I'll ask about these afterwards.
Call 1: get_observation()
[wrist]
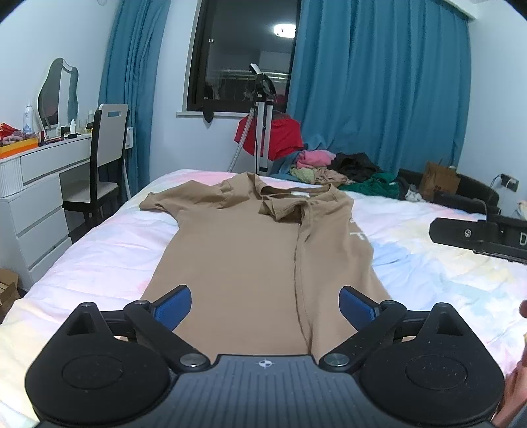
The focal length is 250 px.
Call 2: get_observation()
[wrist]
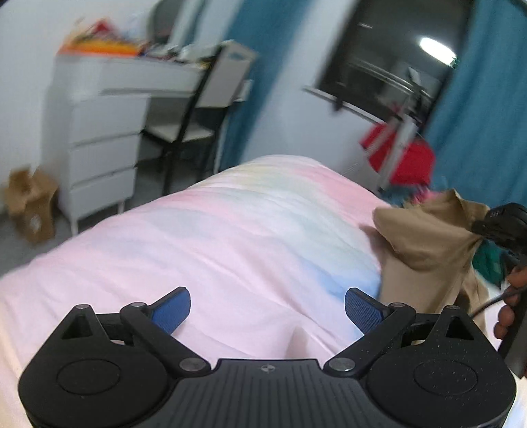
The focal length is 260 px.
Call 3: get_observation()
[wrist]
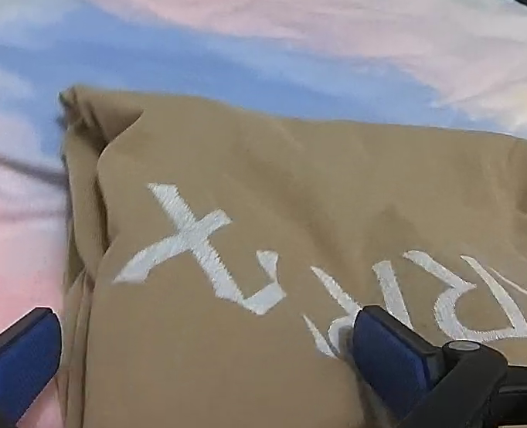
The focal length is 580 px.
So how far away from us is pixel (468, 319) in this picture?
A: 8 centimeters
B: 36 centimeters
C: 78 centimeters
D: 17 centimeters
D

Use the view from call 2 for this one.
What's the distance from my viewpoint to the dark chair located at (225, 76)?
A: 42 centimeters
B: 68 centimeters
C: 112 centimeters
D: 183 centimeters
C

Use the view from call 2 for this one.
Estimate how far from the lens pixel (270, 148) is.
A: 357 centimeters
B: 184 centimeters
B

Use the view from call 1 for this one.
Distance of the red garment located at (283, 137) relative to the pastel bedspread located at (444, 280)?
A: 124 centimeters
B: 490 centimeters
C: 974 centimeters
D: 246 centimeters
A

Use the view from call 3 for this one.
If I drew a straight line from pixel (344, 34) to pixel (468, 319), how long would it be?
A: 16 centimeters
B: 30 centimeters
B

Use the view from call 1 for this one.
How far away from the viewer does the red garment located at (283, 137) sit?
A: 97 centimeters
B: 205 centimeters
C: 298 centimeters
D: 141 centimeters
D

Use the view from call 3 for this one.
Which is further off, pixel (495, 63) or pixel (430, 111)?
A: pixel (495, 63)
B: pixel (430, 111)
A

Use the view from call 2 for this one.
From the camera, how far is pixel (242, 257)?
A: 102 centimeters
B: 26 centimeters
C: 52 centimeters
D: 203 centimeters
B

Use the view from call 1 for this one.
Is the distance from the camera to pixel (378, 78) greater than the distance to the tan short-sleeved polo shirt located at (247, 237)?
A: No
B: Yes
B

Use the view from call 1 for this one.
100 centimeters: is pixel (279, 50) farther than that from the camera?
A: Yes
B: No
A

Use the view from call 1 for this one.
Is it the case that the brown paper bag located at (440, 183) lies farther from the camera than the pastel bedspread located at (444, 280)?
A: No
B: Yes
B

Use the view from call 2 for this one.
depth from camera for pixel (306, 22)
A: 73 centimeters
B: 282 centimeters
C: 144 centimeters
C

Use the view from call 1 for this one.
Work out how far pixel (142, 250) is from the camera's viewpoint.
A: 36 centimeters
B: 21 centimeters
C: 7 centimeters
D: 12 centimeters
A

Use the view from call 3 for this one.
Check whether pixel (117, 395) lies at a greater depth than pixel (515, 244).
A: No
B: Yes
A

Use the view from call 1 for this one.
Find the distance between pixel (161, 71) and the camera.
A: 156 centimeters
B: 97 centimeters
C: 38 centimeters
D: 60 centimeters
A

